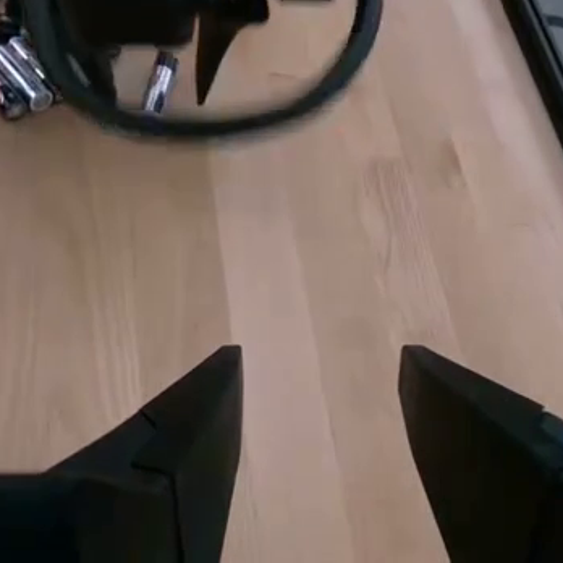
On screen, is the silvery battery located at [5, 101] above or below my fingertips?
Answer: Above
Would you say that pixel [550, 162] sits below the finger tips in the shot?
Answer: No
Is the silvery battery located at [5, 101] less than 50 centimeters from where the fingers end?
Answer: Yes
